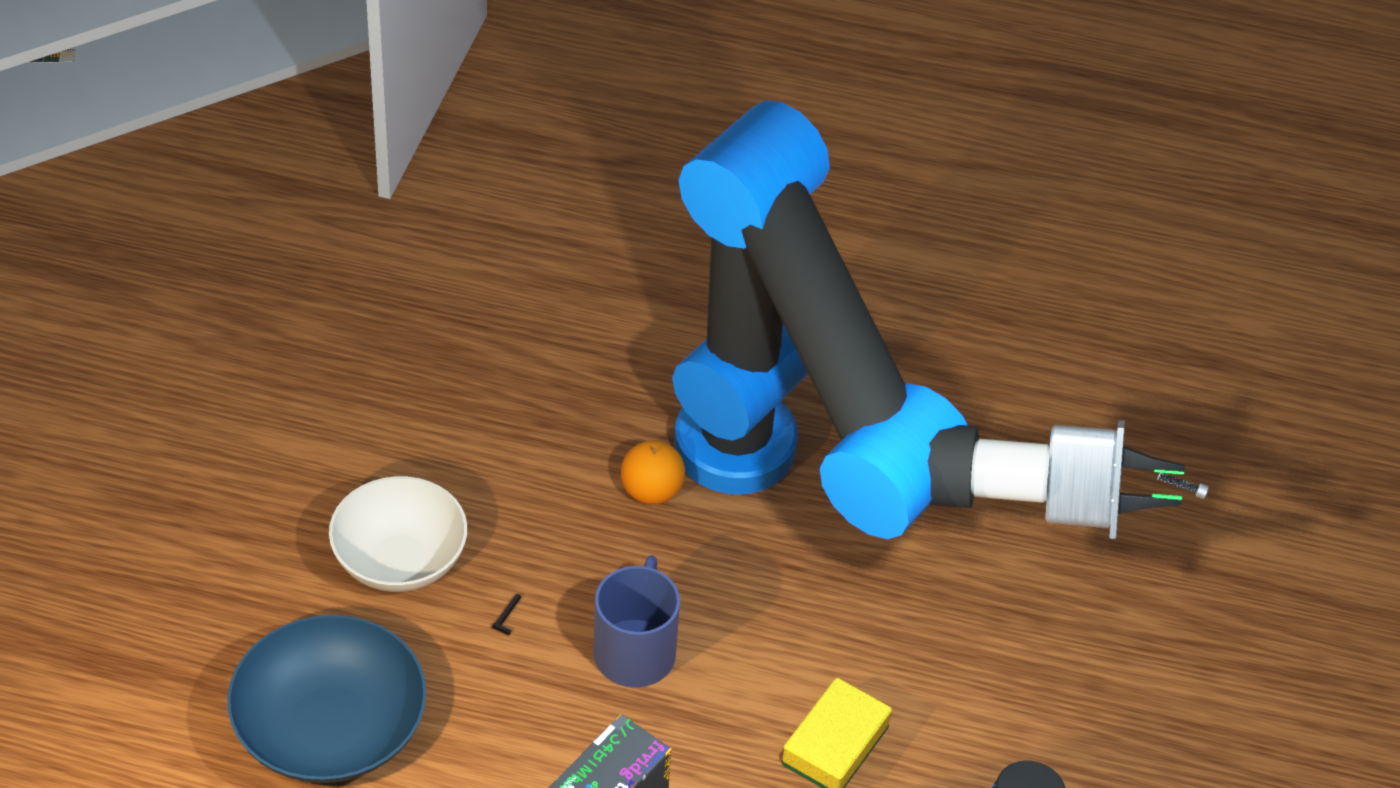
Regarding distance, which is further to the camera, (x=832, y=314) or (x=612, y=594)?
(x=612, y=594)

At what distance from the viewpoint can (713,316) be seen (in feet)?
8.385

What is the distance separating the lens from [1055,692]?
255.4 centimetres

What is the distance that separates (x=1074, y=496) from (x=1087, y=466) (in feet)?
0.102

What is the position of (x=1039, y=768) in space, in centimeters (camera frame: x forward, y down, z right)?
(234.9, 34.0, 30.8)

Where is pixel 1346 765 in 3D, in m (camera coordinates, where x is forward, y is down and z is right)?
(2.515, 0.361, 0.628)

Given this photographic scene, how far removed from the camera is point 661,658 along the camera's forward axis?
251.0cm

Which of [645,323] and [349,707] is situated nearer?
[349,707]

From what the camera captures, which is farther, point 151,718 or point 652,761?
point 151,718

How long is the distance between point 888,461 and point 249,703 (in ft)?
2.186

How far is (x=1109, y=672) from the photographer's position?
2.573 meters

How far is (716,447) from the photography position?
105.83 inches

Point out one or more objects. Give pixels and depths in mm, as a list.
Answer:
- mug (636, 625): 2576 mm
- bolt (1199, 490): 2305 mm

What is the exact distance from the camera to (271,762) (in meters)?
2.430

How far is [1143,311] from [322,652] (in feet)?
3.296

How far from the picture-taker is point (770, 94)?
3102 millimetres

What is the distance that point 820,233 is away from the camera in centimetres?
239.3

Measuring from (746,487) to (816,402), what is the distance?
0.507 feet
